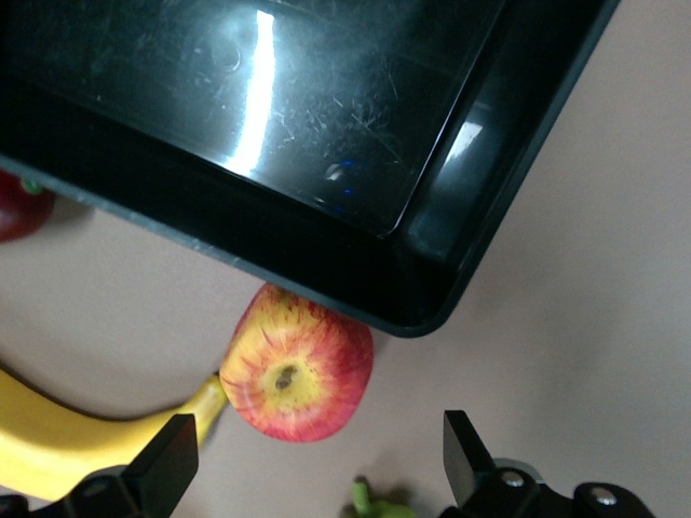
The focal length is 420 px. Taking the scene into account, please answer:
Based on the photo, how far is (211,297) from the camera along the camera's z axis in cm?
23.0

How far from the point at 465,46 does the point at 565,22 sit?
81mm

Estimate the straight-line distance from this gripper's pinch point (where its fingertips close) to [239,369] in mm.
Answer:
40

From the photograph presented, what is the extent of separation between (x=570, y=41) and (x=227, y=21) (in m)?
0.153

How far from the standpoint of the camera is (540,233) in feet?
0.719

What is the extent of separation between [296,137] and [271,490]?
21.4 cm

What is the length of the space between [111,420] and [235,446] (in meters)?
0.076

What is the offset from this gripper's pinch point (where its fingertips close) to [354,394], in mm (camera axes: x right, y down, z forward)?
(13, -7, 13)

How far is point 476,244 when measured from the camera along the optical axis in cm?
12.0

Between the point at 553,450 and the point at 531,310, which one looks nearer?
the point at 531,310

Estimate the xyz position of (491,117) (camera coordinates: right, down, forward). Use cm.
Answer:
(5.3, -5.5, 15.6)

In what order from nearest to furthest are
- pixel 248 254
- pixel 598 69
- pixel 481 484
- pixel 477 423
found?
pixel 481 484 → pixel 248 254 → pixel 598 69 → pixel 477 423

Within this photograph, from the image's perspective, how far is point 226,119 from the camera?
20.5cm

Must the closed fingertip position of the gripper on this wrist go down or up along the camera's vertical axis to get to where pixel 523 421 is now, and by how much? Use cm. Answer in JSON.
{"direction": "down", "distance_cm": 3.2}

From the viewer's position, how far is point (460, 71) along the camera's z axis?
19.9 centimetres

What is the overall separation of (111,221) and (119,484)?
15.4cm

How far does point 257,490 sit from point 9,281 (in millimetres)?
189

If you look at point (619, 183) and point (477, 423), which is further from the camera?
point (477, 423)

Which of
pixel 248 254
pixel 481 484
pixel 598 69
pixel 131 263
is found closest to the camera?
pixel 481 484

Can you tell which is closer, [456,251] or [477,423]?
[456,251]

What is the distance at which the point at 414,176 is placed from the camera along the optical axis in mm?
211

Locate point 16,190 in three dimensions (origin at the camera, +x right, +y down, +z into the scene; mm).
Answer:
(-143, -32, 178)

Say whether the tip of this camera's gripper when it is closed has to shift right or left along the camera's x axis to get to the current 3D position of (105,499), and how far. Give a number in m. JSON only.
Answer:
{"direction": "left", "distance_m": 0.048}

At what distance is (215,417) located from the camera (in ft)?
0.779

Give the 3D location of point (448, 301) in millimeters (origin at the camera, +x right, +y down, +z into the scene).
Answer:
(30, 11, 126)

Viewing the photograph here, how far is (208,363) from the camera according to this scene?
240 mm

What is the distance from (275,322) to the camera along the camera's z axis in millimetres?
170
